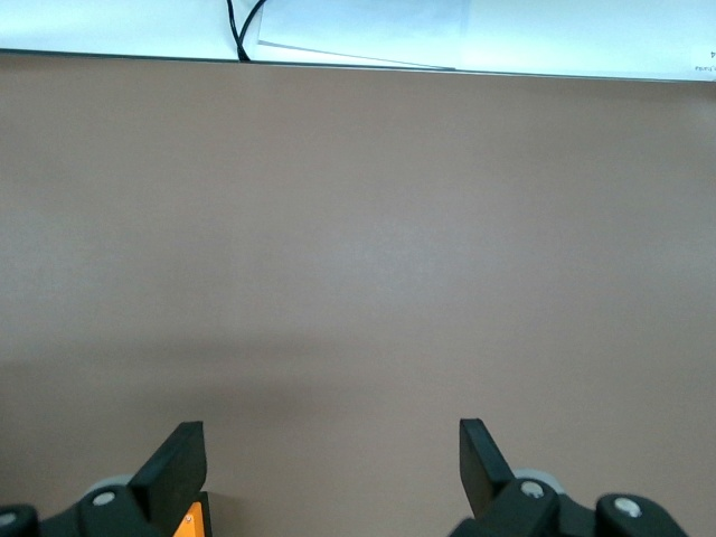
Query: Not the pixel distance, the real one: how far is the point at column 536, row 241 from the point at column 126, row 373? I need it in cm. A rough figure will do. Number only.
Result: 61
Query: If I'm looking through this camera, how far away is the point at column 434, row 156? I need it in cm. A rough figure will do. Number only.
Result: 63
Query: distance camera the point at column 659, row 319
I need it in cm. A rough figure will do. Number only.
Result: 64
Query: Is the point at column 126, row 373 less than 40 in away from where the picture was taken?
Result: Yes
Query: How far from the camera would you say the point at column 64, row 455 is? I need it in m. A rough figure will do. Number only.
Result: 0.58
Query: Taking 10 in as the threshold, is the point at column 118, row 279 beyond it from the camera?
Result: Yes
